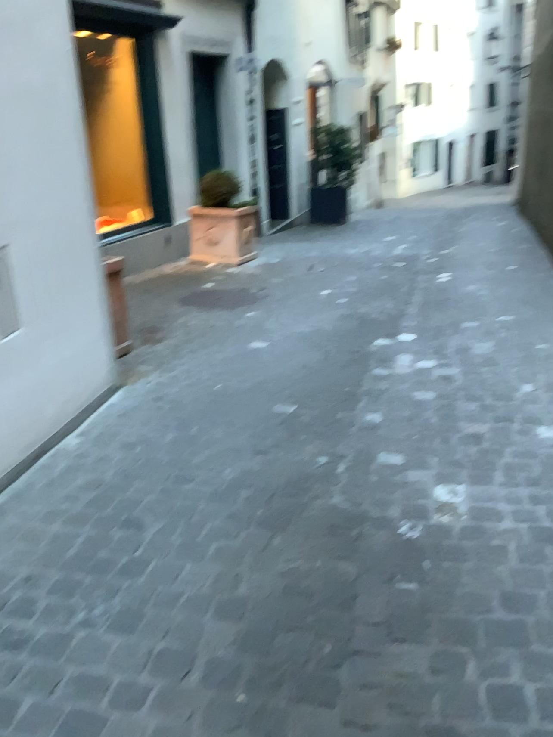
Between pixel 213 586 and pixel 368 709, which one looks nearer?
pixel 368 709

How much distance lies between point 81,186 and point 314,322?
208 centimetres

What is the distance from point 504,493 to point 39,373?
71.8 inches

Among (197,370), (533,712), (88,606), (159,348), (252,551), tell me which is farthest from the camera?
(159,348)

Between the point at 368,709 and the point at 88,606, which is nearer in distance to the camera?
the point at 368,709

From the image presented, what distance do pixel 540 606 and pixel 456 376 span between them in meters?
1.87

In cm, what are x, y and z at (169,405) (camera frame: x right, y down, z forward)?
(-51, 18, 328)

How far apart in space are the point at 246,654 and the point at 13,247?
1677 mm

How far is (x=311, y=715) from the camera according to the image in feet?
5.02

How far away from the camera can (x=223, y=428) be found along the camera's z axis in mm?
3016

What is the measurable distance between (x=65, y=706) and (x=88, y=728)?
88mm

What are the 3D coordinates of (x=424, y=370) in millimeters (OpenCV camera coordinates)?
(796, 10, 3727)

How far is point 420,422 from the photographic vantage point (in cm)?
307

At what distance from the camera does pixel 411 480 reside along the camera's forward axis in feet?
8.39

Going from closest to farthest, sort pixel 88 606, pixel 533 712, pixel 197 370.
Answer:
1. pixel 533 712
2. pixel 88 606
3. pixel 197 370

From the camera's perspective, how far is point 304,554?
2.12 metres

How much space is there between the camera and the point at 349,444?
2.86 m

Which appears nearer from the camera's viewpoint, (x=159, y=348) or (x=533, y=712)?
(x=533, y=712)

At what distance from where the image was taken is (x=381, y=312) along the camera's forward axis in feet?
16.1

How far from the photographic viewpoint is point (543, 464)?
2.64 m

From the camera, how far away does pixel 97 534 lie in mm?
2193

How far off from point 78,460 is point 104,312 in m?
1.12

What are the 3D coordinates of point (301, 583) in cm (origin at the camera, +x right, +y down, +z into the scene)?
(7, 61, 198)
